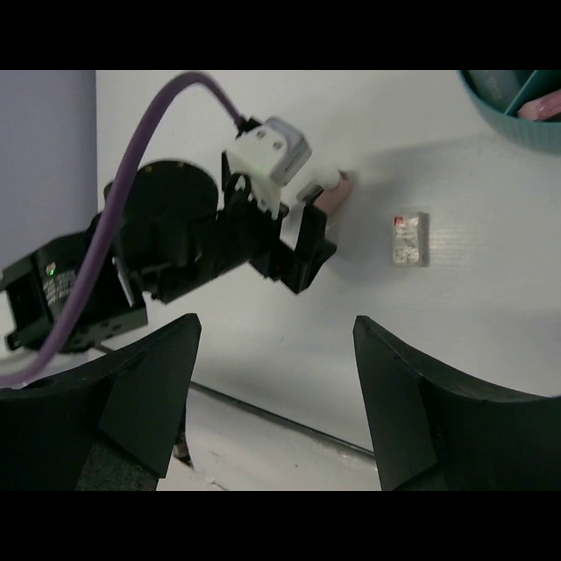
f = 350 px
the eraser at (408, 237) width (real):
36 millimeters
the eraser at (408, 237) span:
51 millimeters
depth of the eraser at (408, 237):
343 millimeters
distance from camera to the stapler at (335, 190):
384 millimeters
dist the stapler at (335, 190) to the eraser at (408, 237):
98 millimeters
